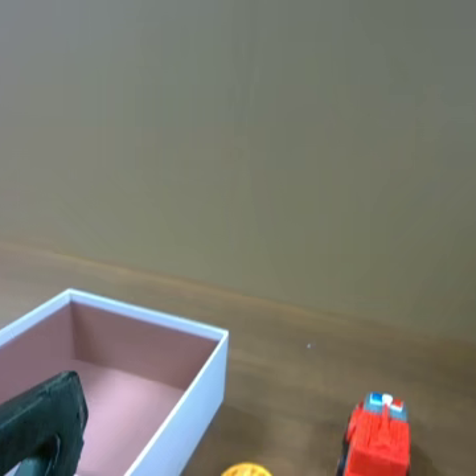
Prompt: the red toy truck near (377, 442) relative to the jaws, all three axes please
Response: 62 millimetres to the right, 232 millimetres down and 181 millimetres forward to get there.

